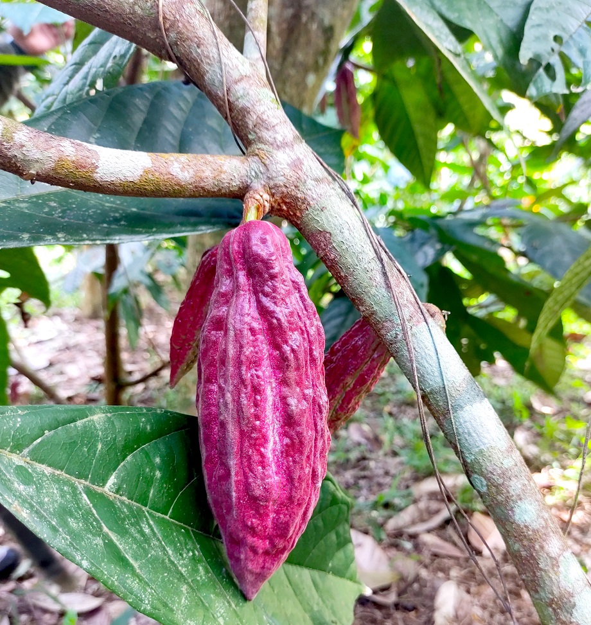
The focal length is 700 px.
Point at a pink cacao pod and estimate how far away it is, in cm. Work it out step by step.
Position in the image: (261, 403)
Edges: (256, 220), (256, 593)
Span in pixels = 593 − 220 = 373 px
Actual span ≈ 18.8 cm
Depth = focal length × actual span ÷ span in pixels = 700 × 18.8 ÷ 373 = 35.3 cm
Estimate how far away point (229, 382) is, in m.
0.350
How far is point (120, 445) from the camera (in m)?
0.365
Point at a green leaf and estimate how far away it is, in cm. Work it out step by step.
Position in the image: (406, 121)
Edges: (390, 65), (427, 186)
Span in pixels = √((427 − 390)² + (186 − 65)²) = 127 px
Actual span ≈ 13.0 cm
Depth = focal length × actual span ÷ span in pixels = 700 × 13.0 ÷ 127 = 71.7 cm
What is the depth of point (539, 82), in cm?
45.3
